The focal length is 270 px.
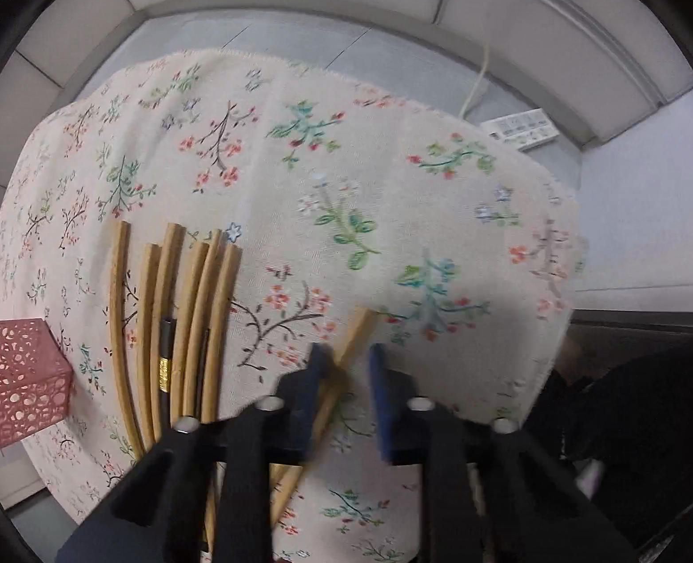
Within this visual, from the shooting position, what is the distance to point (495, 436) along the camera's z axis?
6.0 cm

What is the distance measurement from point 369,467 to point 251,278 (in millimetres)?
118

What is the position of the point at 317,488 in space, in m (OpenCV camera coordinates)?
(-0.017, 0.116, 0.121)

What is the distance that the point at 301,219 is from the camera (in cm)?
13.0

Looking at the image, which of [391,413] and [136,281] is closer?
[391,413]

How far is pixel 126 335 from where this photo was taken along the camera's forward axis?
0.13 m

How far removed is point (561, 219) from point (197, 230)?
21.6 cm

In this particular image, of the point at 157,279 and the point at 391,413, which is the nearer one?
the point at 391,413

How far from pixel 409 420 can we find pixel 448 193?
0.358ft

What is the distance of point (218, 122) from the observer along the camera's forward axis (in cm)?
13.3

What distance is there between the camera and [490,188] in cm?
13.0

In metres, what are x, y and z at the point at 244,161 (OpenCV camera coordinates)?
(-0.055, -0.065, 0.131)

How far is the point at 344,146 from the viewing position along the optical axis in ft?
0.43

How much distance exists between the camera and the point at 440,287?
127 millimetres

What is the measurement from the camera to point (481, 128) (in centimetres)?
38.6

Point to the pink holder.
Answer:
(24,376)

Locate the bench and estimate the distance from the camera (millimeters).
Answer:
[392, 182], 130 millimeters
